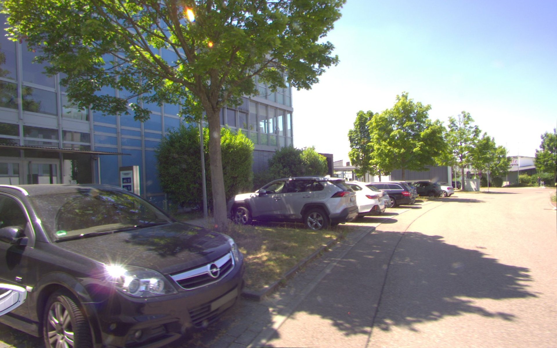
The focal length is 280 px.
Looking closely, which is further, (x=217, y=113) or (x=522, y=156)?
(x=522, y=156)

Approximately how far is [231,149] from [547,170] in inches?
2386

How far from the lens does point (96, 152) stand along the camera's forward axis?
1065 centimetres

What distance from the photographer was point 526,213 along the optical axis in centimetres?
1449

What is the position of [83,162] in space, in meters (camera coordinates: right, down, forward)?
(-8.53, -0.70, 12.42)

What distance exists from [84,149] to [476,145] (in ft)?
133

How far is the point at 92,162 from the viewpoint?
12.1 meters

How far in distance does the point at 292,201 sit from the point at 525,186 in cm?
6301

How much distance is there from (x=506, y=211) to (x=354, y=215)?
12.4m

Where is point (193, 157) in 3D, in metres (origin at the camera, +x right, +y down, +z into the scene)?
(-3.58, -0.89, 12.01)

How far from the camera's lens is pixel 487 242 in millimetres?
7326

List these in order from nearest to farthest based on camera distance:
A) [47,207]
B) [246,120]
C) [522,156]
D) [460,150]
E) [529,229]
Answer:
[47,207], [529,229], [246,120], [460,150], [522,156]

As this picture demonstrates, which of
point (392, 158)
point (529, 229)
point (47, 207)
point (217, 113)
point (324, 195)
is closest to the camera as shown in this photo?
point (47, 207)

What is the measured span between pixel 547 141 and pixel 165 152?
62.7m

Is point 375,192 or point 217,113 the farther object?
point 375,192

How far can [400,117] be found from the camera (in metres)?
23.8

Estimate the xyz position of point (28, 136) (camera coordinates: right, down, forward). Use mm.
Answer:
(-10219, -1682, 11611)

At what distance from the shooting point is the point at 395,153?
27574 millimetres

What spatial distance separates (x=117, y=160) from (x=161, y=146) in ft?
6.82

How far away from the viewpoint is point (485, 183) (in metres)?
55.1

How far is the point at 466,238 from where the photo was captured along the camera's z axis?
784 centimetres

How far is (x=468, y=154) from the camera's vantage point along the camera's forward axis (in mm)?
33659

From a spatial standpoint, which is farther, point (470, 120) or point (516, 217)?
point (470, 120)
